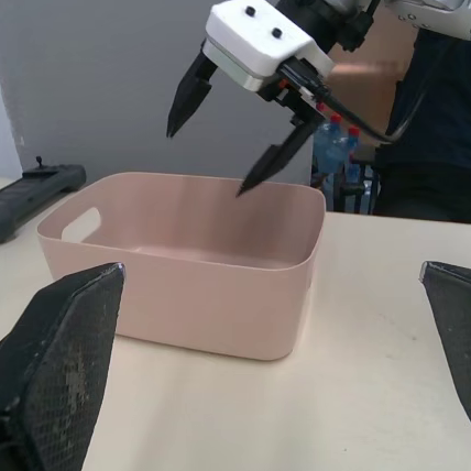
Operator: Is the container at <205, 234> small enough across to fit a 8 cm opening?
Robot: no
